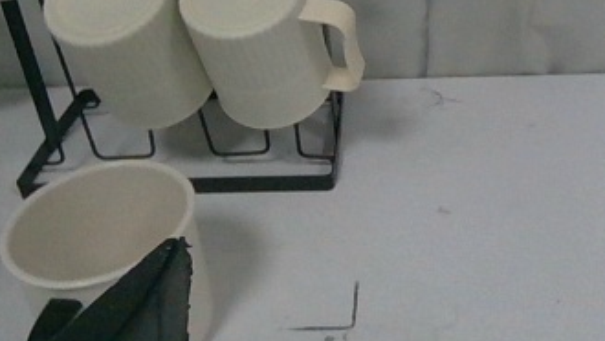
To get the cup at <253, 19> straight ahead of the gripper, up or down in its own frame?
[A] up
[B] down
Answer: B
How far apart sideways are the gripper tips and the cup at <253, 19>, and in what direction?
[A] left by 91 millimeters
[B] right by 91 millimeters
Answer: A
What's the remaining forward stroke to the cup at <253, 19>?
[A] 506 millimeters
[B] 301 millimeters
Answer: B
